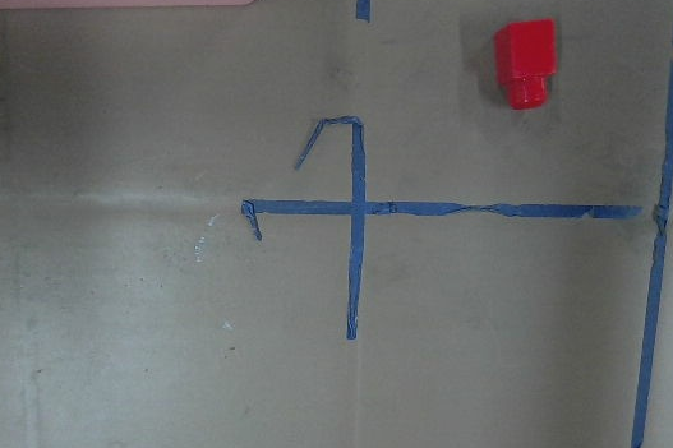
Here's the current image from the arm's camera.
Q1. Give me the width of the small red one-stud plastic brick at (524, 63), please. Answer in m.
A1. That'd be about 0.041 m.

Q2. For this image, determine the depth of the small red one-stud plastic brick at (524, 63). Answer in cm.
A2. I'd say 40.6 cm.

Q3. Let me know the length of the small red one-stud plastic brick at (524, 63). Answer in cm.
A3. I'd guess 5.9 cm.

